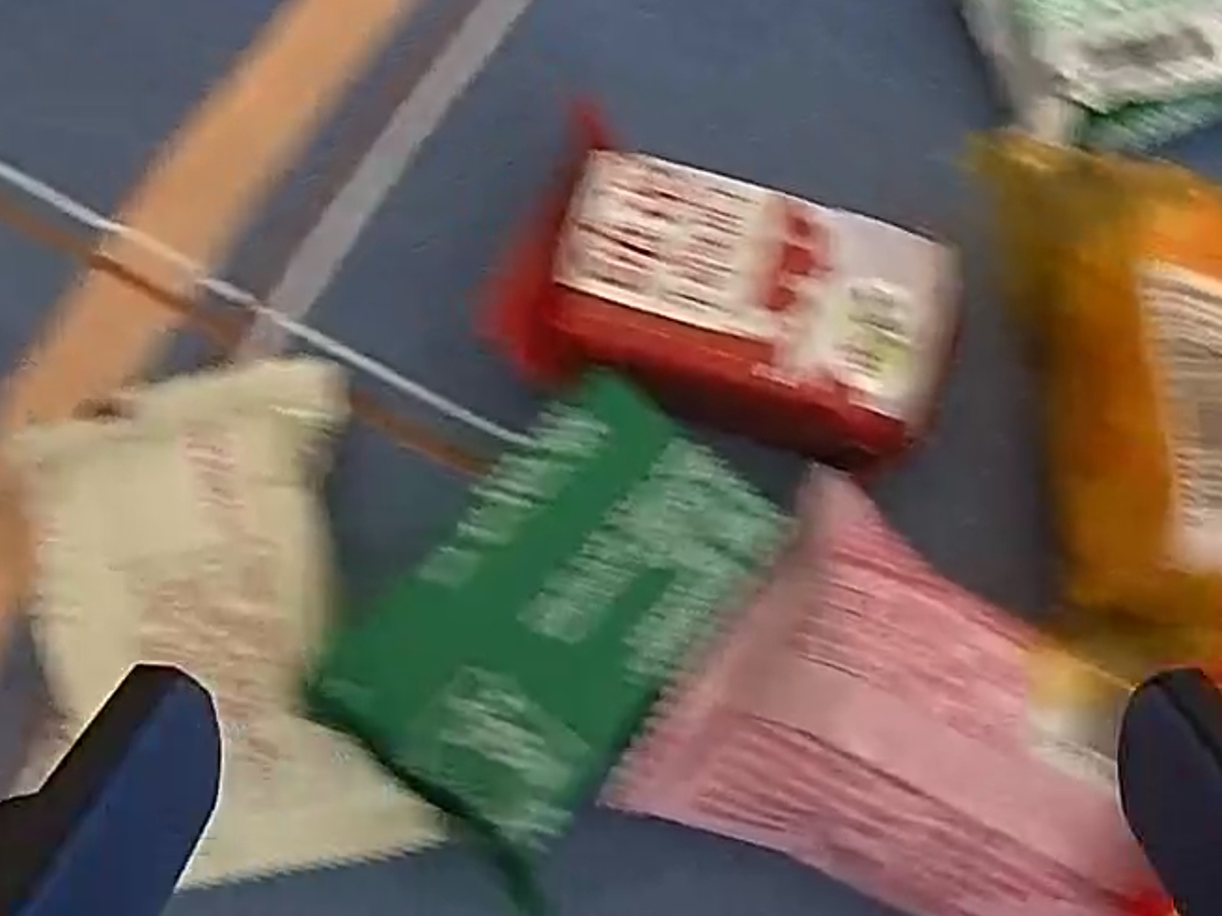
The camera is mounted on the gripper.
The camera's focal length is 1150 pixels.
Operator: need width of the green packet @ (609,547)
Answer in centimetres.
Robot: 3.9 cm.
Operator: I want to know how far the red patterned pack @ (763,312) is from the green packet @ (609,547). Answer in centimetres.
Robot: 4.9 cm.
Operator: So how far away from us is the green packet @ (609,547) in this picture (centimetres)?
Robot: 17.2 cm.
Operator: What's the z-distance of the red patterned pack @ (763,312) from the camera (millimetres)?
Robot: 194 mm.
